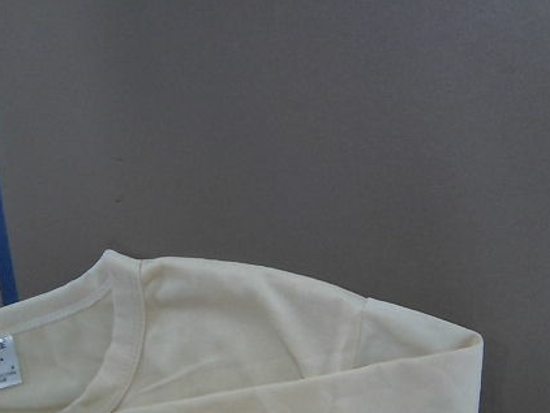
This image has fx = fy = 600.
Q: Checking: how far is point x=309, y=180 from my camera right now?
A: roughly 11.3 inches
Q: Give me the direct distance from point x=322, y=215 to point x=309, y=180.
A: roughly 0.7 inches
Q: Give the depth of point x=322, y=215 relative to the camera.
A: roughly 11.2 inches
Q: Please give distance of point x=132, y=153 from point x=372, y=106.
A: roughly 4.9 inches
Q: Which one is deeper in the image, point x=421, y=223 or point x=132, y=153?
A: point x=132, y=153
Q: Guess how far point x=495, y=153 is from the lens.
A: roughly 10.4 inches
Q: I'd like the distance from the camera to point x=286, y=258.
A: roughly 11.4 inches
